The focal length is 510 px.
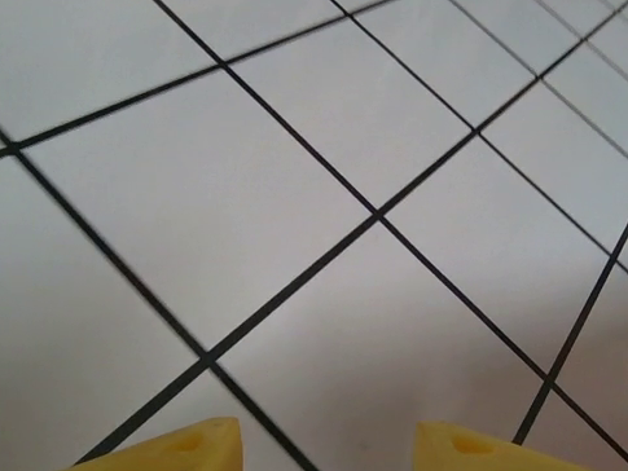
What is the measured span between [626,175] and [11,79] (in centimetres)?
33.7

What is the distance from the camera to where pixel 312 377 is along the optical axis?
0.568 ft

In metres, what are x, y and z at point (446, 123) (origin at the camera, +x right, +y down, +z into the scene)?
(0.072, -0.061, 0.280)

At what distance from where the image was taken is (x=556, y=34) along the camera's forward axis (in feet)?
1.296

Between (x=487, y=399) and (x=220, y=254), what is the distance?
11.6 centimetres

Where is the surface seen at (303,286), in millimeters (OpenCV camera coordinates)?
(-4, 19, 191)

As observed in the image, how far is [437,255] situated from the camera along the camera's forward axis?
22.4 centimetres

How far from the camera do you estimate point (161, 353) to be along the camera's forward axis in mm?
159

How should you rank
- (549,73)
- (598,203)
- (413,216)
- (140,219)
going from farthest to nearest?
(549,73) > (598,203) > (413,216) > (140,219)

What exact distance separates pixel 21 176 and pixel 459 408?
0.575 ft

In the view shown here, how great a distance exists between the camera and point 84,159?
0.187 m

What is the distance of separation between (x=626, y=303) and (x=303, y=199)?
174 mm

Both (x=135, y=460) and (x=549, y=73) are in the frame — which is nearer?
(x=135, y=460)

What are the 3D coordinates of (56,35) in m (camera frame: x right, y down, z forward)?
(-0.106, -0.082, 0.213)

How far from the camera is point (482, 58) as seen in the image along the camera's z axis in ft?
1.089

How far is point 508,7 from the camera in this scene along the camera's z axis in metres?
0.388

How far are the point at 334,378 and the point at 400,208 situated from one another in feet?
0.293

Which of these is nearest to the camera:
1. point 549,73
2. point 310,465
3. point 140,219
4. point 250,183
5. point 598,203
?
point 310,465

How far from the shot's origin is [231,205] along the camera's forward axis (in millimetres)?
199

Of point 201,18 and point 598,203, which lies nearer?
point 201,18

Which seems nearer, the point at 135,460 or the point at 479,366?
the point at 135,460

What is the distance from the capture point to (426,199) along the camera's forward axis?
0.791 feet

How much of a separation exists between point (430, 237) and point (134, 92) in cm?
14.0
